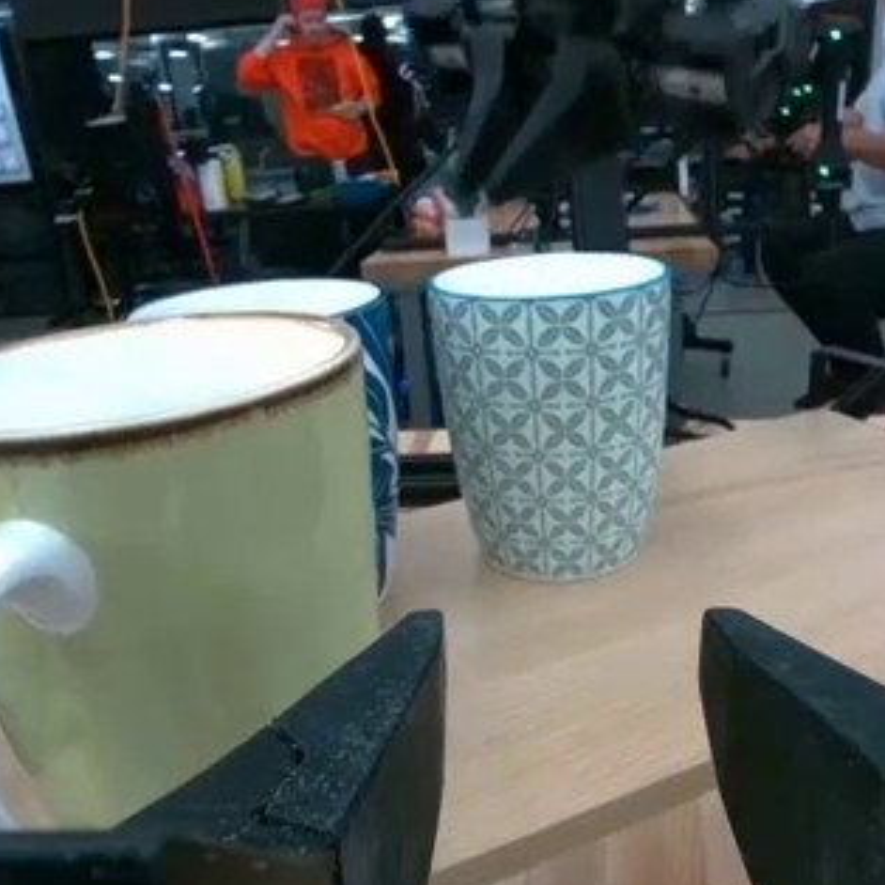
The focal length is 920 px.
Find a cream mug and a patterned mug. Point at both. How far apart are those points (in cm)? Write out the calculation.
Cream mug: pixel (128, 469), depth ~ 15.1 cm
Patterned mug: pixel (548, 319), depth ~ 28.9 cm
Offset across the image ~ 9.3 cm
Depth offset = 28.9 - 15.1 = 13.8 cm
Distance = sqrt(offset across the image**2 + depth offset**2) = sqrt(9.3**2 + 13.8**2) = 16.6 cm
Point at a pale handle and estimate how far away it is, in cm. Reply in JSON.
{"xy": [21, 567], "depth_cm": 14.4}
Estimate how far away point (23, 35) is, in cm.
360.5
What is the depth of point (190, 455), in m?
0.155
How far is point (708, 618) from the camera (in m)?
0.109
